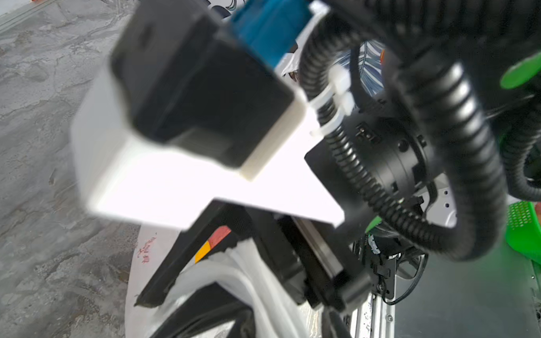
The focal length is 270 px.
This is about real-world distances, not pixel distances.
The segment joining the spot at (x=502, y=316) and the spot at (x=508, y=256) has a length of 17 cm.
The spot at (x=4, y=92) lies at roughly 43 cm from the camera.
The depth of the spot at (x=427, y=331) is 47 cm.
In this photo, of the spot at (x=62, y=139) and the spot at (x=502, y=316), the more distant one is the spot at (x=502, y=316).
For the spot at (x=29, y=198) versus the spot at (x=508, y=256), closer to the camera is the spot at (x=29, y=198).
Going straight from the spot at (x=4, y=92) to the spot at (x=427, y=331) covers 80 cm.
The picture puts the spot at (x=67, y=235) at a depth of 37 cm.
